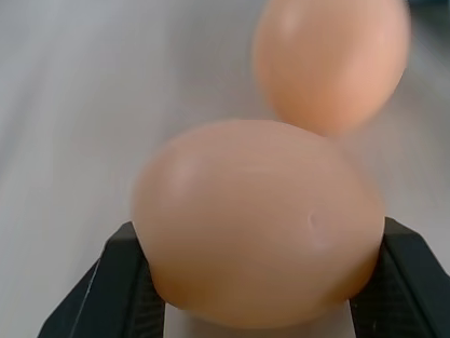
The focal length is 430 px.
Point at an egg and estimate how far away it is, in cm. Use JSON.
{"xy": [258, 224], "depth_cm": 7.0}
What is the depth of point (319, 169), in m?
0.08
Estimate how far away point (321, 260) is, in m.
0.07
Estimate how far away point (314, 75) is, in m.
0.09
